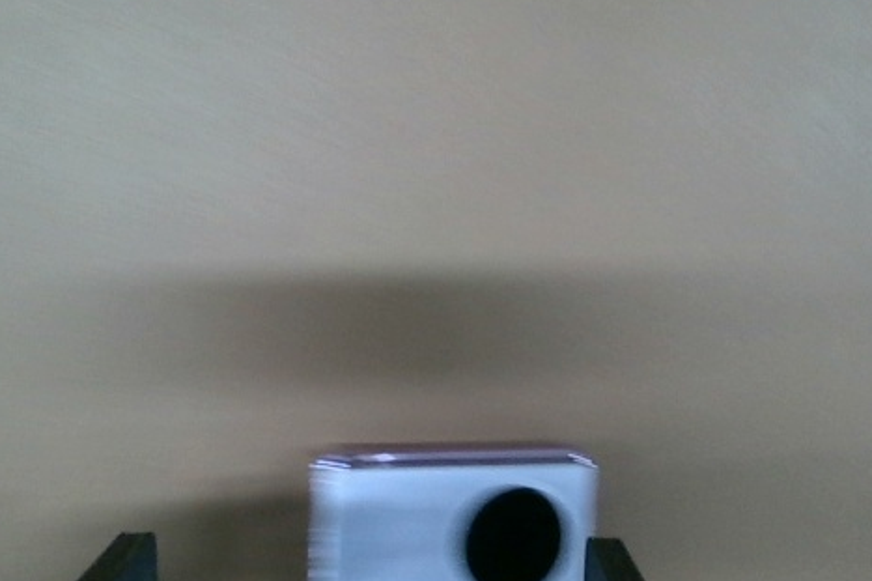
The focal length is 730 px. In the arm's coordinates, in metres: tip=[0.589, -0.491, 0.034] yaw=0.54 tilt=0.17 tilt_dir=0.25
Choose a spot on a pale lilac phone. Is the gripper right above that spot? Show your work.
Pale lilac phone: pixel (452, 578)
Spot straight below the gripper: (367, 524)
Gap right in the image ≈ 0.022 m
Gap up in the image ≈ -0.016 m
Image right, in the arm's axes = (cos(yaw), sin(yaw)) = (cos(0.54), sin(0.54)) = (0.858, 0.514)
Image up, in the arm's axes = (-sin(yaw), cos(yaw)) = (-0.514, 0.858)
Move = gap right · image right + gap up · image up = 0.022 · (0.858, 0.514) + (-0.016) · (-0.514, 0.858) = (0.027, -0.002) m
Target = tip + move = (0.589, -0.491) + (0.027, -0.002) = (0.616, -0.493) m
Distance to move = √(0.027² + (-0.002)²) = 0.027 m
Lined up (within 0.02 m)? 0.027 ≥ 0.02, so no
